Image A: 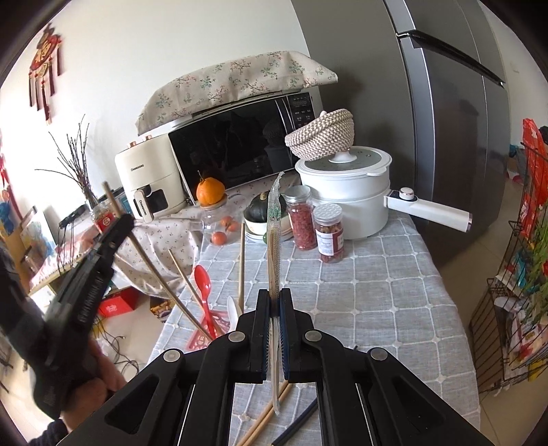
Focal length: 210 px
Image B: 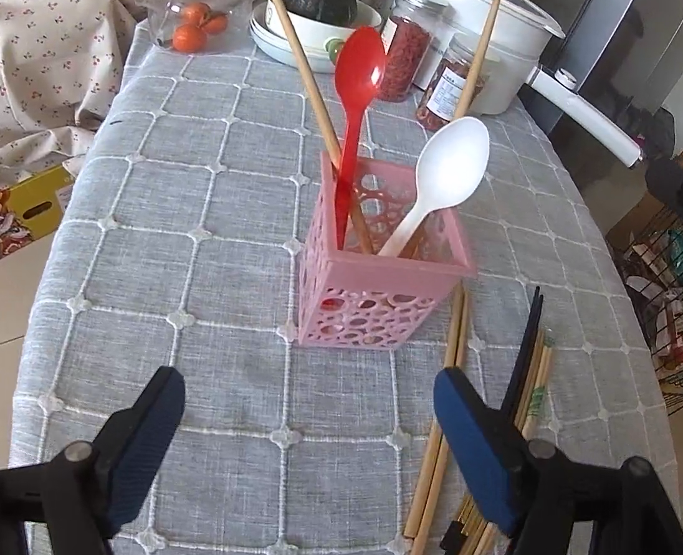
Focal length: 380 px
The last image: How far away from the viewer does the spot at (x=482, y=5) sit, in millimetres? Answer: Roughly 335 mm.
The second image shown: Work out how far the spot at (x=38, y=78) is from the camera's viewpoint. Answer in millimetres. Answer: Roughly 358 mm.
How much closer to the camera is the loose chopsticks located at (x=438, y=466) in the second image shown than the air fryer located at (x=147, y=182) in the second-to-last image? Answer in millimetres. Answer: 380 mm.
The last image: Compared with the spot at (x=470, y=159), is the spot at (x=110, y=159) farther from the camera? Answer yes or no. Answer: Yes.
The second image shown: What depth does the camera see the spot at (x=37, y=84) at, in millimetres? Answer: Roughly 364 mm.
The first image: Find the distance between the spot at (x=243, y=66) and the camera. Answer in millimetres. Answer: Roughly 426 mm.
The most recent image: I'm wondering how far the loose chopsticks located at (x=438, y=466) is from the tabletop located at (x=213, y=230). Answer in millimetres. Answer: Roughly 224 mm.
